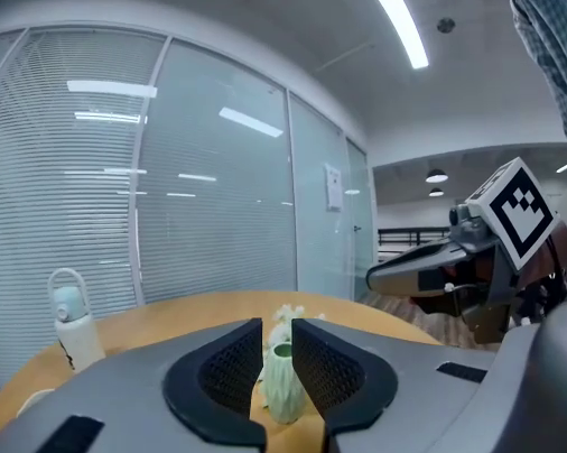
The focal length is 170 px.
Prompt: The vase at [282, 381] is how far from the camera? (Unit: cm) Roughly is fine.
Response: 15

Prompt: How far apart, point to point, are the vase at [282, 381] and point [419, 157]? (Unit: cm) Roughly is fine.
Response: 324

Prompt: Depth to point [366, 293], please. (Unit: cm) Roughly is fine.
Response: 226

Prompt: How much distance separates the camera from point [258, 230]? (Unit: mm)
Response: 1097

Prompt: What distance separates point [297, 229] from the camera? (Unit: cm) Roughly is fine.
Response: 135

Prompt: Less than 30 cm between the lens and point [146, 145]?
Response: No.

